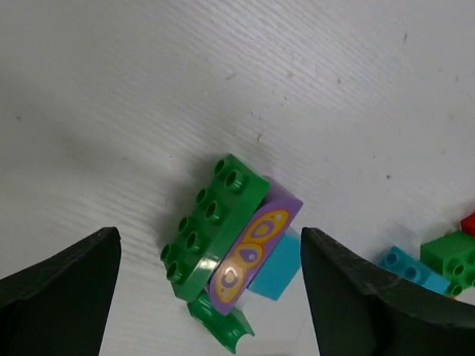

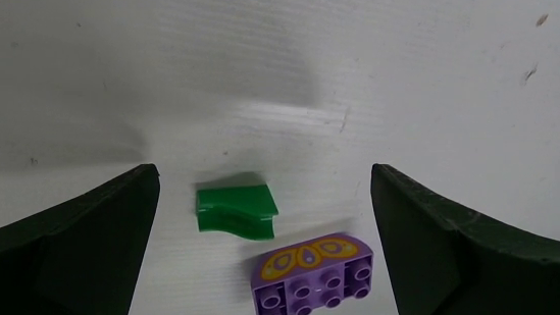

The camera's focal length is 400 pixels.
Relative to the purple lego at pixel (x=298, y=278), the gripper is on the left.
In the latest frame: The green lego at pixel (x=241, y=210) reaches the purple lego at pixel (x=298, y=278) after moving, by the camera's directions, 0.025 metres right, 0.038 metres down and 0.025 metres forward.
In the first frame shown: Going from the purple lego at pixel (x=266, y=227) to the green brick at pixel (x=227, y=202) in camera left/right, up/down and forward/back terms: 0.017 metres left, 0.011 metres up and 0.003 metres back.
